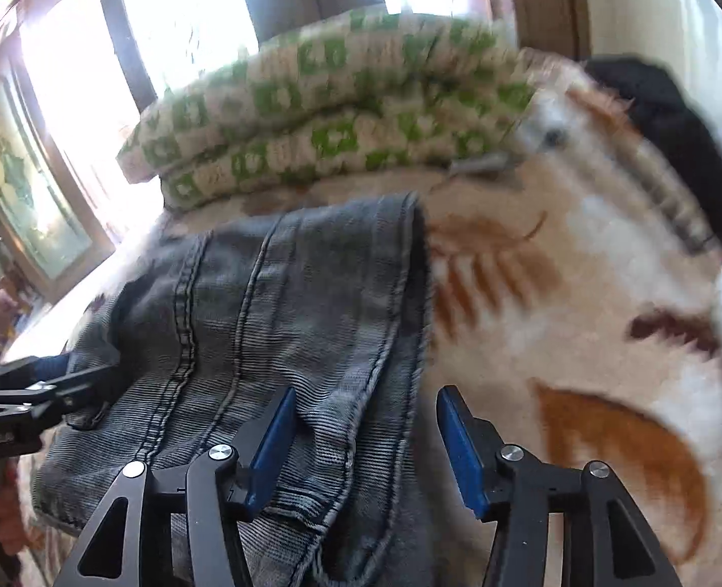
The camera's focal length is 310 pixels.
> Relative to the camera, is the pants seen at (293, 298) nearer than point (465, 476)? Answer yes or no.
no
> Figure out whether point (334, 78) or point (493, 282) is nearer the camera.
point (493, 282)
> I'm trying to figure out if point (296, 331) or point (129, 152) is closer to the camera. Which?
point (296, 331)
